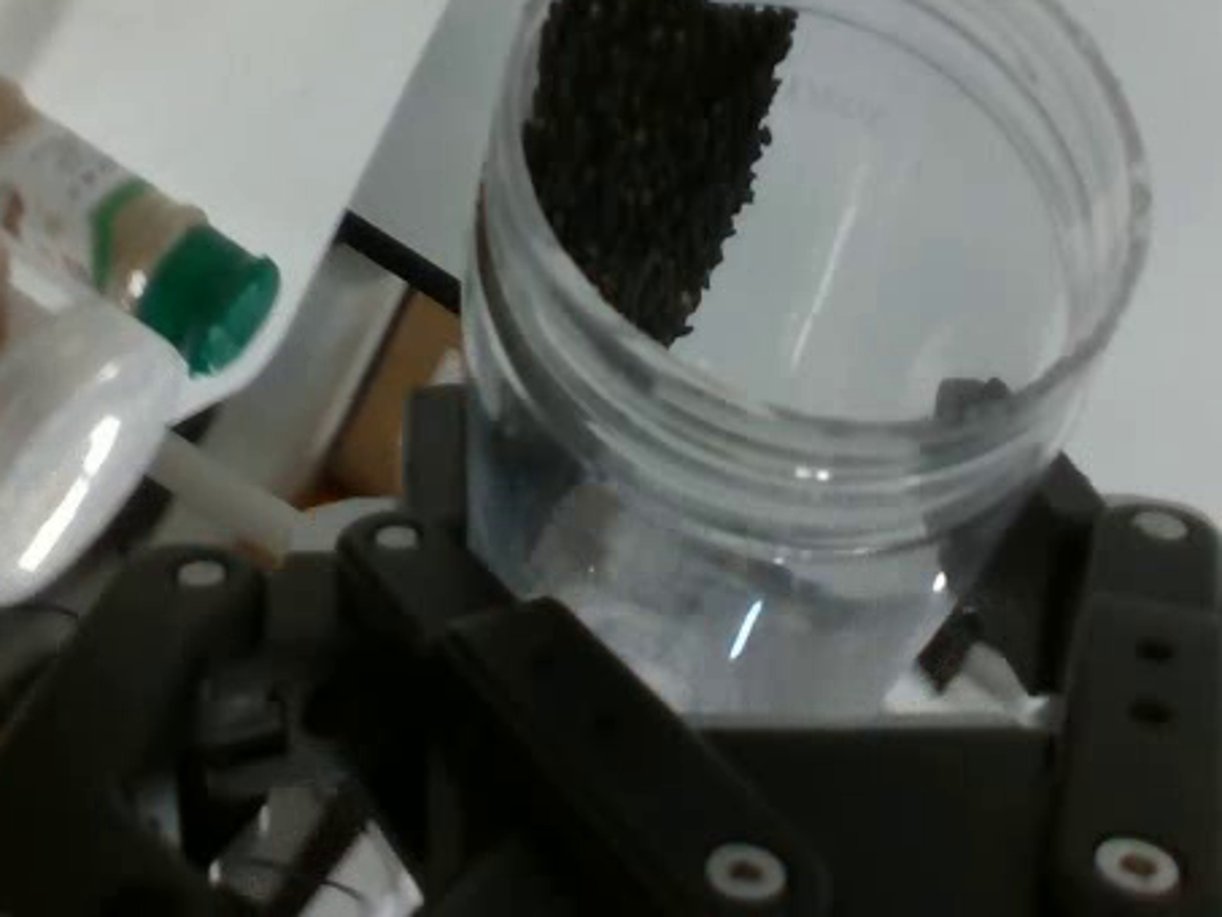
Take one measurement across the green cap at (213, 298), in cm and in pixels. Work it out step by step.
True size ≈ 3.2 cm
Edges: (168, 256), (252, 336)
Size in the image = √((252 − 168)² + (336 − 256)²) = 116 px
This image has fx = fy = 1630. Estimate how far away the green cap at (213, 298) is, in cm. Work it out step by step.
Distance from the camera = focal length × true size ÷ size in the image = 1630 × 3.2 ÷ 116 = 45.0 cm
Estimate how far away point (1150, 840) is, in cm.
9.6
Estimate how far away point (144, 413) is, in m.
0.35
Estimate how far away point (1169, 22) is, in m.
0.90
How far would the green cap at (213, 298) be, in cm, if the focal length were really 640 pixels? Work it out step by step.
Distance from the camera = focal length × true size ÷ size in the image = 640 × 3.2 ÷ 116 = 17.7 cm
